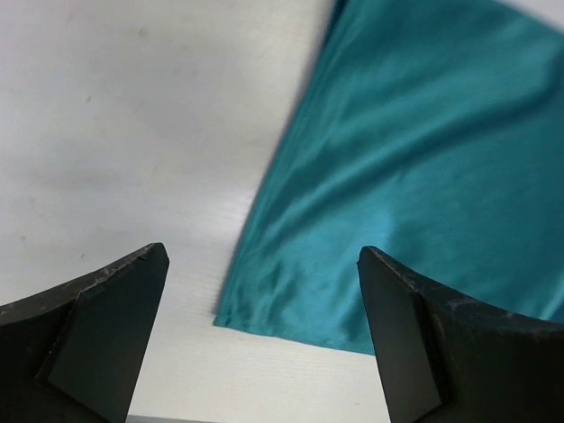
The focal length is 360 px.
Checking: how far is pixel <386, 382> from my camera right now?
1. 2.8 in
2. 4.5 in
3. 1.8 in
2
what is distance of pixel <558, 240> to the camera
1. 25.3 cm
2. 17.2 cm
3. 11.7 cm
1
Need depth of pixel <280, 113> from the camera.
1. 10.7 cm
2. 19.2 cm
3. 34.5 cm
2
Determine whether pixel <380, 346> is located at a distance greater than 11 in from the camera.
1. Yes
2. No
2
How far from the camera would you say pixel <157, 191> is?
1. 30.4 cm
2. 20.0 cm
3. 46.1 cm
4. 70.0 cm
2
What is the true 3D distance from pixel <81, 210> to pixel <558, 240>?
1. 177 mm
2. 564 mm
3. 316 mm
3
